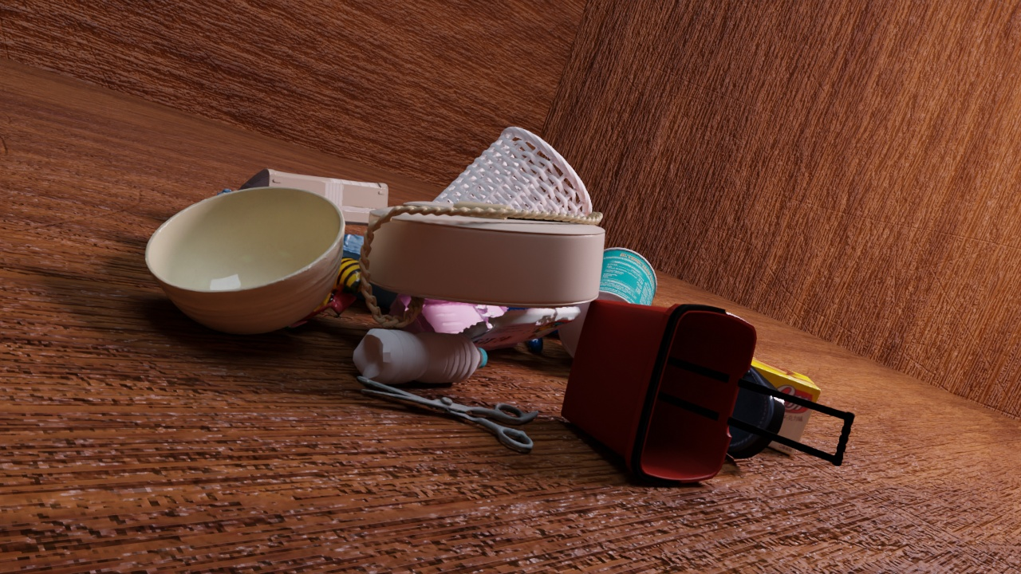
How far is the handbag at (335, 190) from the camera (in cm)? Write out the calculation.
Edge pixels: (240, 187), (387, 206)
True size ~ 20.1 cm
Size in the image = sqrt((387 - 240)**2 + (206 - 187)**2) = 148 px
Focal length ~ 730 px
Distance from the camera = focal length * true size / size in the image = 730 * 20.1 / 148 = 99.1 cm
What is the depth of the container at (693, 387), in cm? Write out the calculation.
Edge pixels: (562, 403), (853, 415)
True size ~ 23.9 cm
Size in the image = sqrt((853 - 562)**2 + (415 - 403)**2) = 291 px
Distance from the camera = focal length * true size / size in the image = 730 * 23.9 / 291 = 60.0 cm
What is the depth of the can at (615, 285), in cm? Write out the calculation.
Edge pixels: (557, 331), (652, 266)
True size ~ 14.1 cm
Size in the image = sqrt((652 - 557)**2 + (331 - 266)**2) = 115 px
Distance from the camera = focal length * true size / size in the image = 730 * 14.1 / 115 = 89.5 cm
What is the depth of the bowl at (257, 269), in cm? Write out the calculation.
Edge pixels: (145, 259), (340, 259)
True size ~ 15.8 cm
Size in the image = 340 - 145 = 195 px
Distance from the camera = focal length * true size / size in the image = 730 * 15.8 / 195 = 59.1 cm
